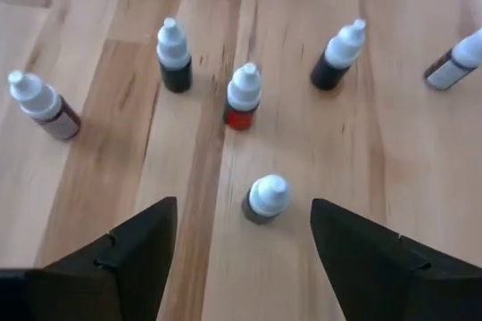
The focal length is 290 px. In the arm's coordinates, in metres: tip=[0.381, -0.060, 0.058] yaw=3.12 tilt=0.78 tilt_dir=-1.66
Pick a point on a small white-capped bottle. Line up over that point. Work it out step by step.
Small white-capped bottle: at (266, 198)
Spot straight below the gripper: (236, 237)
Error right in the picture: about 0.009 m
Error up in the picture: about 0.009 m
Picture right, in the arm's axes = (cos(yaw), sin(yaw)) = (cos(3.12), sin(3.12)) = (-1.000, 0.022)
Picture up, in the arm's axes = (-sin(yaw), cos(yaw)) = (-0.022, -1.000)
Move = error right * picture right + error up * picture up = 0.009 * (-1.000, 0.022) + 0.009 * (-0.022, -1.000) = (-0.009, -0.009) m
Target = tip + move = (0.381, -0.060) + (-0.009, -0.009) = (0.372, -0.069) m
Distance to move = sqrt((-0.009)^2 + (-0.009)^2) = 0.013 m
Lined up before the move (within 0.02 m)? 0.013 < 0.02, so yes
